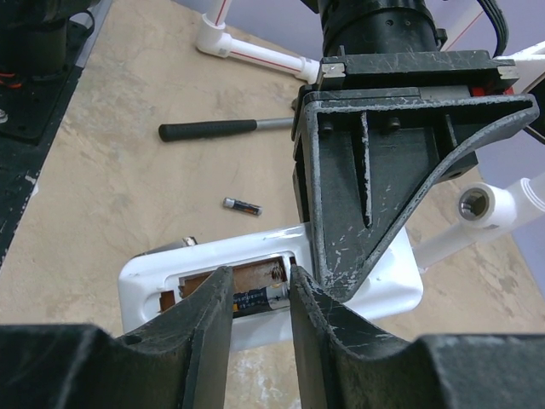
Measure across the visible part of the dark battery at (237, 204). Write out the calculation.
Real size ≈ 4.4 cm
Endpoints: (223, 201), (262, 211)
Size in pixels = √((262 − 223)² + (211 − 201)²) = 40 px
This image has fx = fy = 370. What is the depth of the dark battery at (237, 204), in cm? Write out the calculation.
Depth = focal length × real size / size in pixels = 370 × 4.4 / 40 = 40.7 cm
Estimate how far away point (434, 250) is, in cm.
37.3
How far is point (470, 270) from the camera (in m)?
0.524
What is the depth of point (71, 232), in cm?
30.4
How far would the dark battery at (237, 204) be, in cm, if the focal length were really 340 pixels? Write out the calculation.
Depth = focal length × real size / size in pixels = 340 × 4.4 / 40 = 37.4 cm
